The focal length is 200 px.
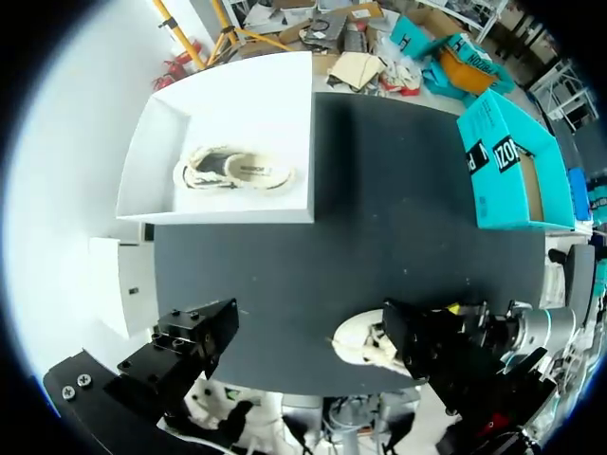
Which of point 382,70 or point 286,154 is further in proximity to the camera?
point 382,70

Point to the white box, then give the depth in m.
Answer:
[247, 105], 0.387 m

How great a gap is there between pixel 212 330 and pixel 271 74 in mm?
427

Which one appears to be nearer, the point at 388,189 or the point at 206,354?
the point at 206,354

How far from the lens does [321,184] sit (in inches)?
14.48

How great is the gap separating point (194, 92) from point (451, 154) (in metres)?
0.607

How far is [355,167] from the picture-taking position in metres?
0.366

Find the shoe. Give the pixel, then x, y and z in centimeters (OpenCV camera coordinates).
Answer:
(365,345), at (9.3, 18.7, 28.7)

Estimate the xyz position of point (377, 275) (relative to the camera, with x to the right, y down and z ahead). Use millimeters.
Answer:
(126, 78, 351)

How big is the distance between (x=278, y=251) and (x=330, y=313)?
0.150m

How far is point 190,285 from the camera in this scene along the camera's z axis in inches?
14.72

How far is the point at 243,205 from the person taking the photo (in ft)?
1.230

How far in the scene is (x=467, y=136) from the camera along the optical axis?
32.5cm

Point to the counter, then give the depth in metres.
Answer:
(379, 217), 0.357 metres

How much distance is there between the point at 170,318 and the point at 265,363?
380 mm

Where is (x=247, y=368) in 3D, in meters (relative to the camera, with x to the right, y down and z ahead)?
(-0.138, 0.299, 0.355)

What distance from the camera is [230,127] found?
0.386 metres

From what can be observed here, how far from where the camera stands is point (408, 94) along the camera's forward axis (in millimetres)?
1139

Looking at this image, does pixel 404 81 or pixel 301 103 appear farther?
pixel 404 81

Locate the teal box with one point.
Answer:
(497, 162)

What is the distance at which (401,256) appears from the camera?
1.148 feet
